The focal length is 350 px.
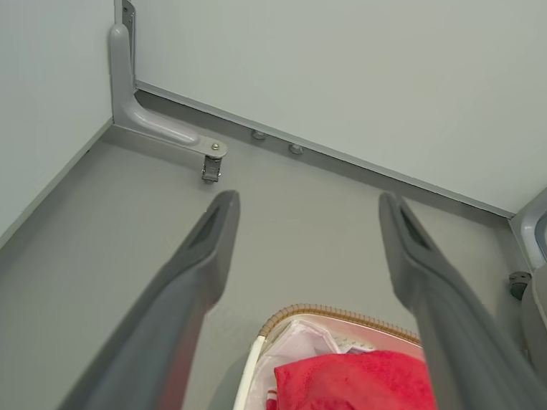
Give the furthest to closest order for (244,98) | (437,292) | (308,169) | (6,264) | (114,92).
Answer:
1. (308,169)
2. (244,98)
3. (114,92)
4. (6,264)
5. (437,292)

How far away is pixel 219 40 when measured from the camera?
24.90 inches

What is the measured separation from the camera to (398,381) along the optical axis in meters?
0.410

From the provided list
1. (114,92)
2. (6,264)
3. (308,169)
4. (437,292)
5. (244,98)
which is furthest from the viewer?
(308,169)

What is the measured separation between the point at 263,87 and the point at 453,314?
67.1 centimetres

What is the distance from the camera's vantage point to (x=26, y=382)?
0.442 meters

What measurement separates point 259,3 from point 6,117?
0.408m

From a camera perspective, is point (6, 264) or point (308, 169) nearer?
point (6, 264)

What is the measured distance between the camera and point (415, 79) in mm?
621

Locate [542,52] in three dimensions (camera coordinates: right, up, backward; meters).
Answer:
(0.460, 0.260, -0.545)

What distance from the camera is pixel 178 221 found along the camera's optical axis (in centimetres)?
64.1

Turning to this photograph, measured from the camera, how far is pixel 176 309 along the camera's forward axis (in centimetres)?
7.3

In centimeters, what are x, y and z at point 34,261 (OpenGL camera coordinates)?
(-34.6, -8.1, -53.4)

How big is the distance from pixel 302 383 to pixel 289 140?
506mm

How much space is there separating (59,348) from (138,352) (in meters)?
0.506

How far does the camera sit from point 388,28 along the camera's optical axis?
1.851 feet

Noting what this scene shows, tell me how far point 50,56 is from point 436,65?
1.929 feet

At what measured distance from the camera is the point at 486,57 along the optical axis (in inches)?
22.43

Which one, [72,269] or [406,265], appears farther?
[72,269]

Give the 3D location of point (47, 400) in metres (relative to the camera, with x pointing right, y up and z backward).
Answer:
(-0.266, -0.231, -0.436)

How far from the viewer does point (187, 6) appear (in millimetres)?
599

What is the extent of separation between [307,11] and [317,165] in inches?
14.24

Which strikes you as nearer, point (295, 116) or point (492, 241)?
point (295, 116)
